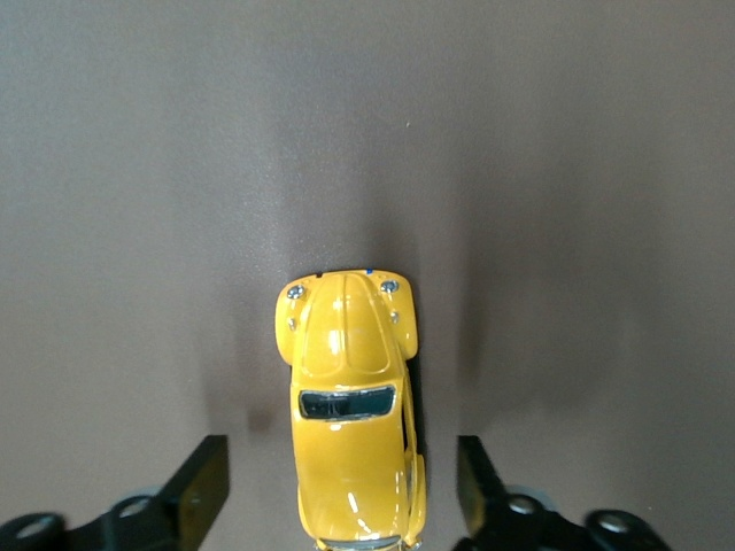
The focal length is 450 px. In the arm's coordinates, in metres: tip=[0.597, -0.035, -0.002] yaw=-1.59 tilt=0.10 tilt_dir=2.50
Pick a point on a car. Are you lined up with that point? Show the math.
Car: pixel (349, 406)
Going straight down, the gripper lands at: (343, 448)
Error right in the image ≈ 0.005 m
Error up in the image ≈ 0.027 m
Image right, in the arm's axes = (cos(yaw), sin(yaw)) = (cos(-1.59), sin(-1.59)) = (-0.019, -1.000)
Image up, in the arm's axes = (-sin(yaw), cos(yaw)) = (1.000, -0.019)
Move = error right * image right + error up * image up = 0.005 * (-0.019, -1.000) + 0.027 * (1.000, -0.019) = (0.027, -0.006) m
Target = tip + move = (0.597, -0.035) + (0.027, -0.006) = (0.624, -0.041) m
Distance to move = sqrt(0.027^2 + (-0.006)^2) = 0.028 m
Lined up (within 0.02 m)? 0.028 >= 0.02, so no
